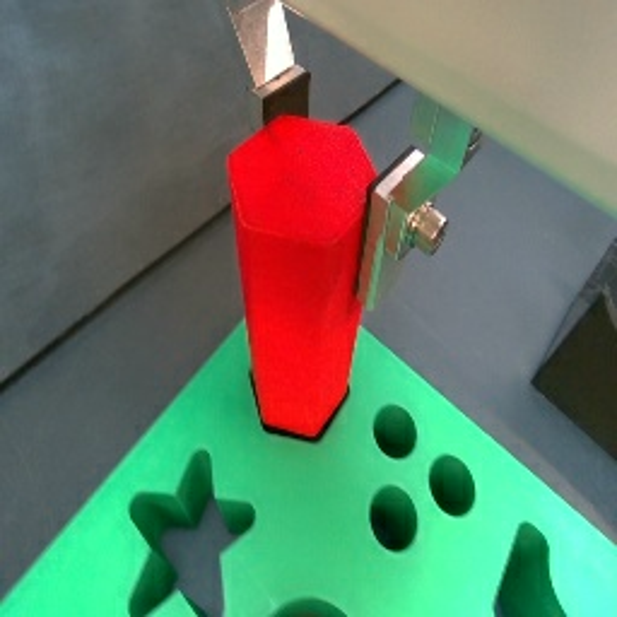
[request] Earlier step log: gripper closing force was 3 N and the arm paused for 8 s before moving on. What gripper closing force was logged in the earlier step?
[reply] 3 N
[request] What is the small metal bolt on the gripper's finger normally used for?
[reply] Fastening parts together
[request] How far is the tall bright red peg at [302, 292] located from the surface at [73, 480]?
[reply] 18.8cm
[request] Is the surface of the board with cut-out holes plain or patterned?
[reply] Plain
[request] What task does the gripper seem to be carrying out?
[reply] Fitting a peg into a hole
[request] Tell me if the green block at [145, 461] is nearer to the camera than 10cm.
[reply] Nope
[request] is the surface at [73, 480] more distant from the lens than the surface at [165, 442]
[reply] Yep
[request] What depth does the camera see the tall bright red peg at [302, 292] at?
[reply] 11.6cm
